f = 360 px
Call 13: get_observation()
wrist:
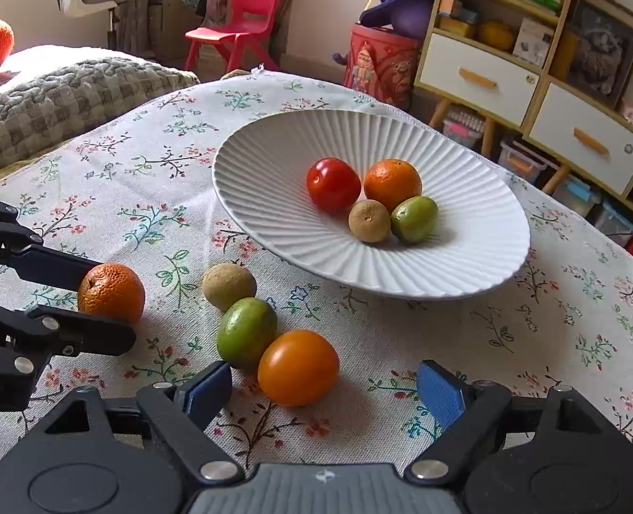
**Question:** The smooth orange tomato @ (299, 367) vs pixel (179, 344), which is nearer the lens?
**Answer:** The smooth orange tomato @ (299, 367)

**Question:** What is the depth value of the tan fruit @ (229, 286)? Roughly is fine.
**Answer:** 0.17 m

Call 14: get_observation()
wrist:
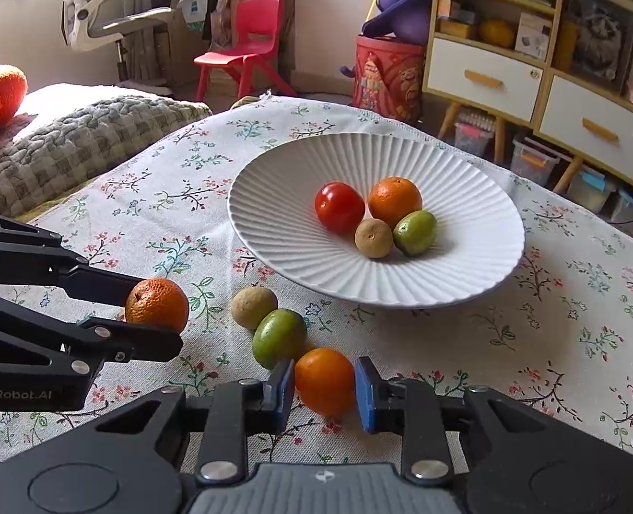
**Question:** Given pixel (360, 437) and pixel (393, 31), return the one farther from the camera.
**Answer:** Pixel (393, 31)

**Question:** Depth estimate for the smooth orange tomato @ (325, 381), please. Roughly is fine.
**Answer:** 0.13 m

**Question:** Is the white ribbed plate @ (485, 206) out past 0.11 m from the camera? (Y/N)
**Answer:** Y

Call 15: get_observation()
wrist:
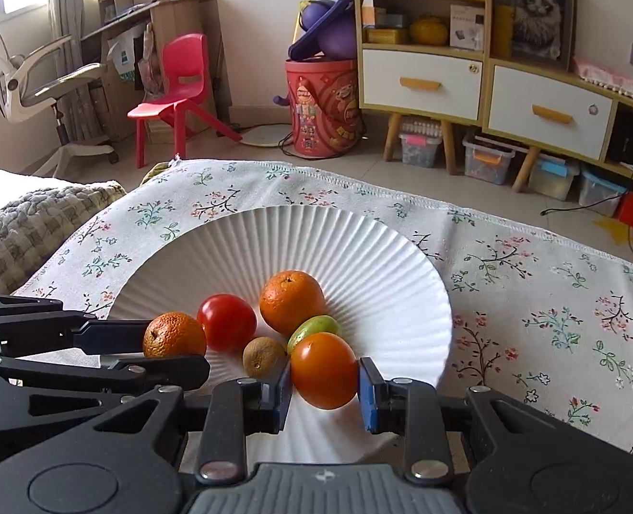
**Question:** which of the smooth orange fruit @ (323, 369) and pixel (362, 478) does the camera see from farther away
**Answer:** The smooth orange fruit @ (323, 369)

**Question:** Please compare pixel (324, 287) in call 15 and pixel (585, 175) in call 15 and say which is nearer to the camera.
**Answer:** Pixel (324, 287) in call 15

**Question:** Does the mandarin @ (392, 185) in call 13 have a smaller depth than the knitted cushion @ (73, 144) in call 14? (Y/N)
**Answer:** Y

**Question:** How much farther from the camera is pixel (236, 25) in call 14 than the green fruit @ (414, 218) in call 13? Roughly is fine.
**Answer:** 1.10 m

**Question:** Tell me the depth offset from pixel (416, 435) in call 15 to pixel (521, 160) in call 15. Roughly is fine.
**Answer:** 0.90 m

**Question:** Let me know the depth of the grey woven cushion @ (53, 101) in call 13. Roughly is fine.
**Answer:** 0.30 m

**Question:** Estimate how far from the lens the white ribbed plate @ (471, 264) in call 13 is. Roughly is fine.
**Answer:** 0.19 m

